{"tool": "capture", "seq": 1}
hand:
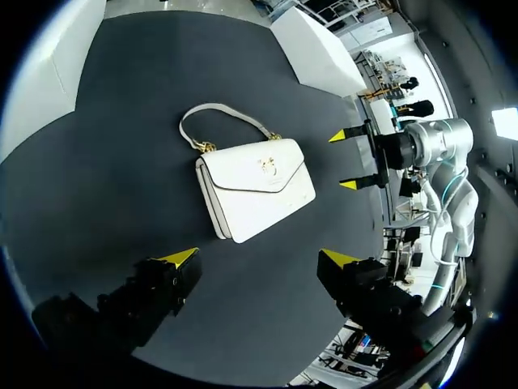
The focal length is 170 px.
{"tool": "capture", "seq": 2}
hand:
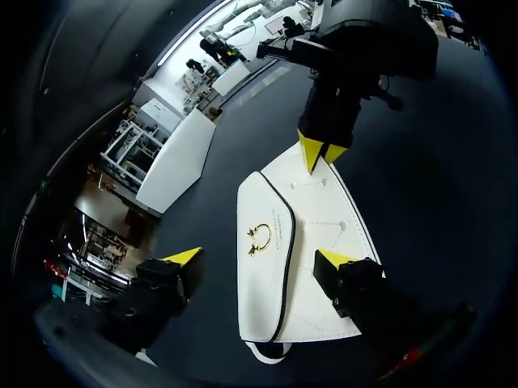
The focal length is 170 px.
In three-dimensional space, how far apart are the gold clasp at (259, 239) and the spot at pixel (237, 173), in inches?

9.5 inches

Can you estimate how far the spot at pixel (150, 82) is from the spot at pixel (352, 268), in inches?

233.1 inches

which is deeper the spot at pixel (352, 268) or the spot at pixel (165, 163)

the spot at pixel (165, 163)

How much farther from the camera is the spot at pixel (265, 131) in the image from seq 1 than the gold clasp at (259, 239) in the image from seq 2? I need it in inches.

7.0 inches

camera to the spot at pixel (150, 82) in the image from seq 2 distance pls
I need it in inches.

141.5 inches

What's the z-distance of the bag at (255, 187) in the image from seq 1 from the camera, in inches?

10.1 inches

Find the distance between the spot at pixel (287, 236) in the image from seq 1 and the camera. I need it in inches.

14.5 inches

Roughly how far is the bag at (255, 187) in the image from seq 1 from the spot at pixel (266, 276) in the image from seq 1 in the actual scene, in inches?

7.7 inches

